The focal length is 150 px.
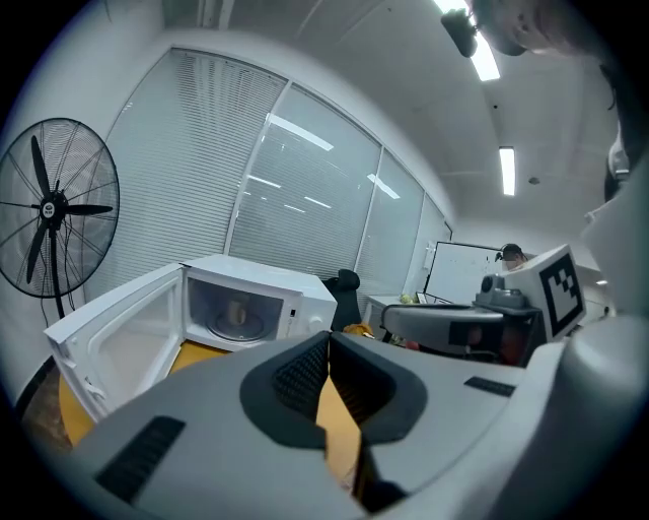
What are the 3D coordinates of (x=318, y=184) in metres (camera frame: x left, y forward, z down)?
(0.055, 1.107, -0.578)

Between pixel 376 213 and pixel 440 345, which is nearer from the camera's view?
pixel 440 345

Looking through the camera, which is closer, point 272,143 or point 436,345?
point 436,345

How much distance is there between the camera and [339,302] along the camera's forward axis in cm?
116.6

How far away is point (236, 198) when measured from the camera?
0.83m

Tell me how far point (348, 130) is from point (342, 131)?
0.265ft

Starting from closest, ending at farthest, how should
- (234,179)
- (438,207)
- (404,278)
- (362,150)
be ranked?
1. (234,179)
2. (362,150)
3. (404,278)
4. (438,207)

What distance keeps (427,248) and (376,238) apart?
1428mm

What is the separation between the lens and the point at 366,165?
4.346 feet

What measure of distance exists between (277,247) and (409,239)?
5.691ft

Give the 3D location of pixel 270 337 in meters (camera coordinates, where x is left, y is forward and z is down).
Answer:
(0.190, 0.472, 0.267)

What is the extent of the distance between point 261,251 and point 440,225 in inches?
126.28

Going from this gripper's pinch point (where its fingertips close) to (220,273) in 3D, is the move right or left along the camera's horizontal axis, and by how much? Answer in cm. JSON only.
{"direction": "left", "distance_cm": 28.5}

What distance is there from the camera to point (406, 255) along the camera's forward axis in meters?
1.95

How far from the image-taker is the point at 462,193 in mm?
2788

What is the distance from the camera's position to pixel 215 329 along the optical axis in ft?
1.32

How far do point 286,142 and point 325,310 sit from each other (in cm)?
112.6

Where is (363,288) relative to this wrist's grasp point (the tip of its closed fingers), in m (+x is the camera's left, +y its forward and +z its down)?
(-0.392, 1.478, 0.262)

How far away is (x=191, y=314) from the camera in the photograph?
36.8 centimetres

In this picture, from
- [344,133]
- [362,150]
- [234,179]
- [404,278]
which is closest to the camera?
[234,179]

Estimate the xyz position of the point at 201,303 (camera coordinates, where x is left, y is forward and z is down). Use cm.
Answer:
(44.3, 44.5, 15.6)

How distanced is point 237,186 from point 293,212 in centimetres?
40.8

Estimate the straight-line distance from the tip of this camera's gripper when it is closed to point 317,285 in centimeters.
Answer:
40.8

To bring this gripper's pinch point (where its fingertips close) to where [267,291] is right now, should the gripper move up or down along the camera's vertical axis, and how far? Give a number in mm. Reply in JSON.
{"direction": "down", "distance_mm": 34}

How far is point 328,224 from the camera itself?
121.7cm

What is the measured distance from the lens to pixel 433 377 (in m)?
0.04

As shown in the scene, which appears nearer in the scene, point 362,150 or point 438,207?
point 362,150
